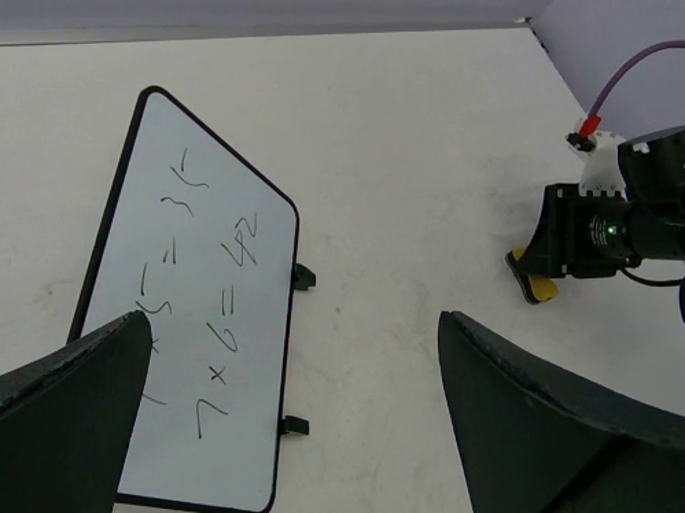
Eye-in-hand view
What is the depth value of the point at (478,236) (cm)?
67.9
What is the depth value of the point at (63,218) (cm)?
49.0
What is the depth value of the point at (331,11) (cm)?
76.0
